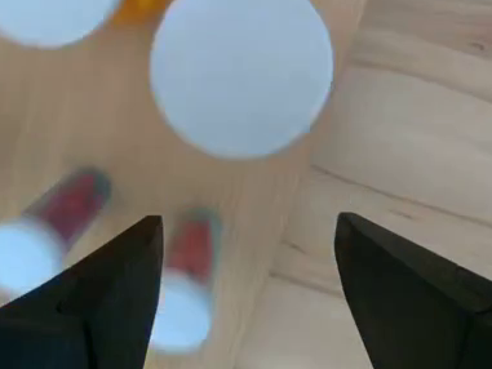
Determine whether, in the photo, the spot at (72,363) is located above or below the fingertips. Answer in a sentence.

In the photo, the spot at (72,363) is below the fingertips.

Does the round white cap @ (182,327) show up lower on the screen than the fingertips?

Yes.

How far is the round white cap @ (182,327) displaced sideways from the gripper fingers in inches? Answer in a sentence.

The side offset from the fingertips to the round white cap @ (182,327) works out to 0.8 inches left.

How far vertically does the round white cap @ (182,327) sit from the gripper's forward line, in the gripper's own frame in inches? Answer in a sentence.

In the wrist view, the vertical jog that puts the tool tip in line with the round white cap @ (182,327) is 1.6 inches down.

